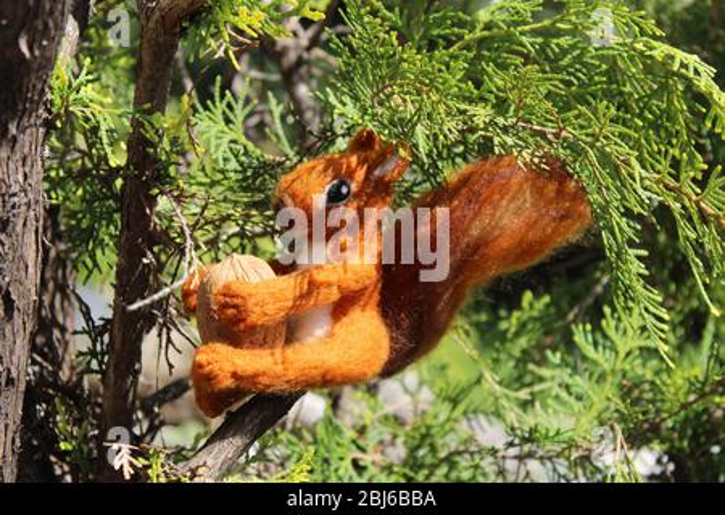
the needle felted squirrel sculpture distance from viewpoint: 64 cm
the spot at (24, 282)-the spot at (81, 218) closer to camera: the spot at (24, 282)
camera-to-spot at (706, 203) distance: 64 cm
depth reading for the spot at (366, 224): 63 cm
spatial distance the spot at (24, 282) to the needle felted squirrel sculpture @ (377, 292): 14 cm
